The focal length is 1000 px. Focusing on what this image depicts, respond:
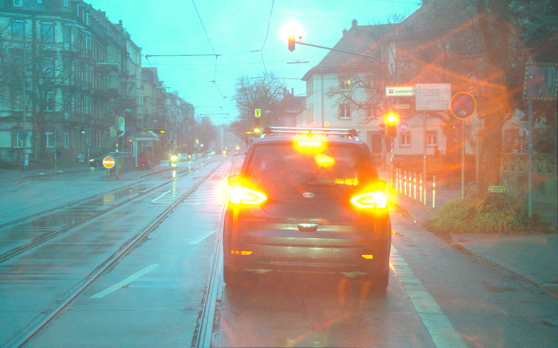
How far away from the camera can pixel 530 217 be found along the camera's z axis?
1932 cm

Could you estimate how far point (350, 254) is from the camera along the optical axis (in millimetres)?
10242

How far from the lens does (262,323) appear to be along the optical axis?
9838mm

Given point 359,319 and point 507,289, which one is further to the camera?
point 507,289

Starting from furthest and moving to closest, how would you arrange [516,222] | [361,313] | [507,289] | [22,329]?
[516,222]
[507,289]
[361,313]
[22,329]

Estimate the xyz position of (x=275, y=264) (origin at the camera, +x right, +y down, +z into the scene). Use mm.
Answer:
(-22, 977, 10358)

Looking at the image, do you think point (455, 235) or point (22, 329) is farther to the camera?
point (455, 235)

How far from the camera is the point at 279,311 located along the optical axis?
10287 millimetres

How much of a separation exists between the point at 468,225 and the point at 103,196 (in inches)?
1381

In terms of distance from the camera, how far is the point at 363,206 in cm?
1038

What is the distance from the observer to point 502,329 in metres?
9.09

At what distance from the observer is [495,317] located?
976 centimetres

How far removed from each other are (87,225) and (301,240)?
4297cm

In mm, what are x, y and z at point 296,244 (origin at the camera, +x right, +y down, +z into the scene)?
(197, 757, 10237)

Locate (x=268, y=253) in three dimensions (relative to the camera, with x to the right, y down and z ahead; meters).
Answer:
(-0.10, 0.86, 10.37)

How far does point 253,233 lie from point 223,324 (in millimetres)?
1730

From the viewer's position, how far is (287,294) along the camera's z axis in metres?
10.4

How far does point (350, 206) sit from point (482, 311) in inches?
67.3

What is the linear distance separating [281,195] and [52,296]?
266 centimetres

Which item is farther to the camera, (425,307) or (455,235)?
(455,235)

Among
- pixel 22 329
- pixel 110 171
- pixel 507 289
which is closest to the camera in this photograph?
pixel 22 329

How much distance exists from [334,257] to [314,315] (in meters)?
0.63

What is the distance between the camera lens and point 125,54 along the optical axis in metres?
52.0
